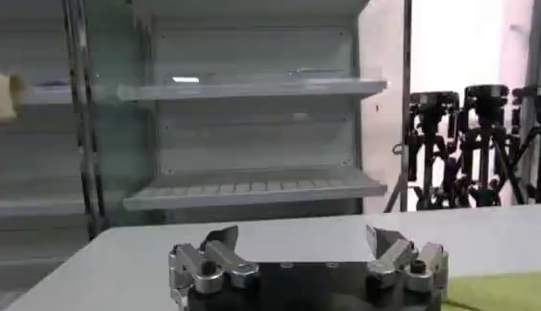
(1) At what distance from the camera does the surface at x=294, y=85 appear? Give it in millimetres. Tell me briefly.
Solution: The surface at x=294, y=85 lies at roughly 1043 mm from the camera.
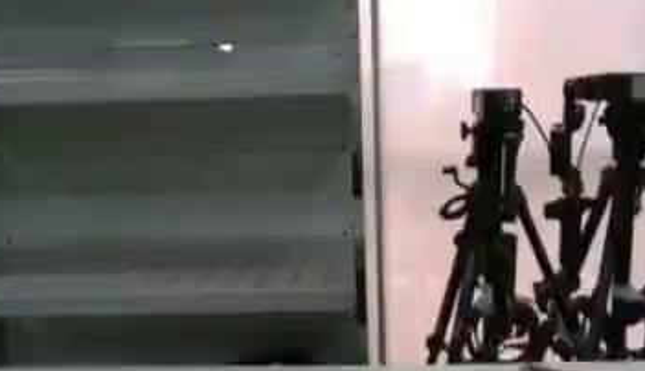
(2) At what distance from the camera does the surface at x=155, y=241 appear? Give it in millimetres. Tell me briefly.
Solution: The surface at x=155, y=241 lies at roughly 1439 mm from the camera.
